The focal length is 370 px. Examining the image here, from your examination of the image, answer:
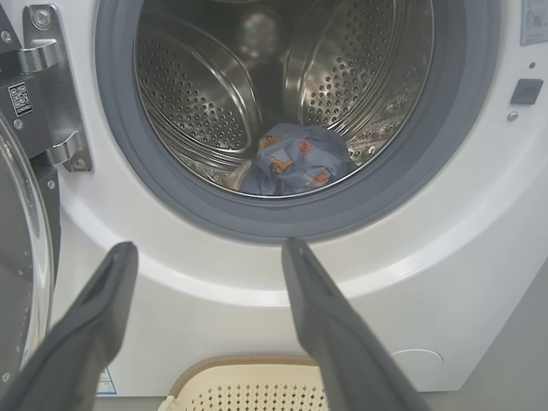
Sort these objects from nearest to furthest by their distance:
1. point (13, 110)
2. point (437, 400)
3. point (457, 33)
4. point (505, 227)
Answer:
point (13, 110)
point (457, 33)
point (505, 227)
point (437, 400)

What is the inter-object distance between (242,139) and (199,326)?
336 millimetres

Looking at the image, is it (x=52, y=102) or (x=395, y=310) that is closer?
(x=52, y=102)

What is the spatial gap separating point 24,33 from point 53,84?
0.139 ft

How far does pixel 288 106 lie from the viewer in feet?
2.197

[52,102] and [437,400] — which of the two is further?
[437,400]

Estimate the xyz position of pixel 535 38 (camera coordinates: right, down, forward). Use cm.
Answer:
(20.8, -13.4, 30.6)

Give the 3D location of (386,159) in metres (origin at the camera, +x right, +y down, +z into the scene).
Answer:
(0.117, -0.049, 0.403)

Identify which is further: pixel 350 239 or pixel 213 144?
pixel 213 144

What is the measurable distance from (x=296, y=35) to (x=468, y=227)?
40.4 centimetres

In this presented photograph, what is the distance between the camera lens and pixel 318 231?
1.319 ft

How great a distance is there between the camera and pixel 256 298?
42.9cm

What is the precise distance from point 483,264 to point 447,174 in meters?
0.120

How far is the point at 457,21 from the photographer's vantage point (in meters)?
0.300

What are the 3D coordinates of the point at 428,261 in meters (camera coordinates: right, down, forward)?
(0.162, 0.060, 0.417)

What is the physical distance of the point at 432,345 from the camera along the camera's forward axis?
49.8 cm

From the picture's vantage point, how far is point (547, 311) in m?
0.754

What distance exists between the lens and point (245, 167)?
21.92 inches

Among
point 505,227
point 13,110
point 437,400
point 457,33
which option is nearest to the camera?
point 13,110

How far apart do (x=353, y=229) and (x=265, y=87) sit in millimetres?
356

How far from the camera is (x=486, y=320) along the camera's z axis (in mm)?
480

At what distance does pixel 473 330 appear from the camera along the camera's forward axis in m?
0.489

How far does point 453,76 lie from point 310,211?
0.601 feet
